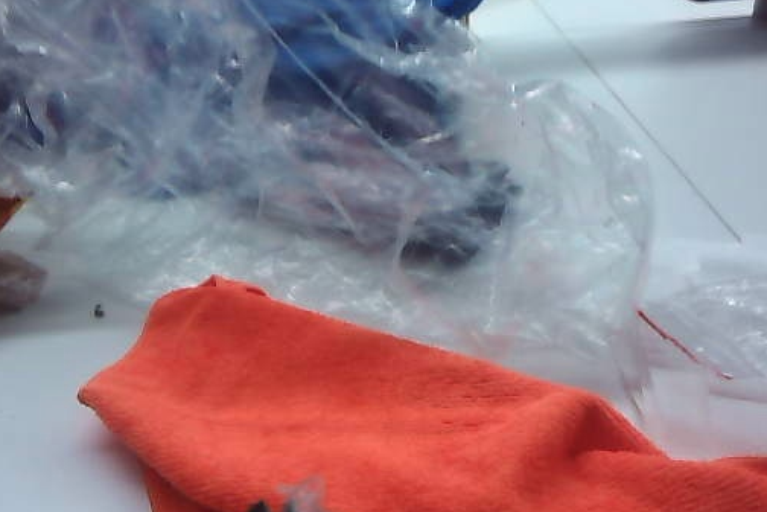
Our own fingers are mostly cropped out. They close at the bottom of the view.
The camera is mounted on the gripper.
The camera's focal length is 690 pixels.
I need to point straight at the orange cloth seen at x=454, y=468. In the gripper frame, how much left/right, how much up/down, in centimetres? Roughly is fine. right 4, down 11
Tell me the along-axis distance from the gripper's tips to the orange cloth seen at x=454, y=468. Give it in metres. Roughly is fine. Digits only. 0.10
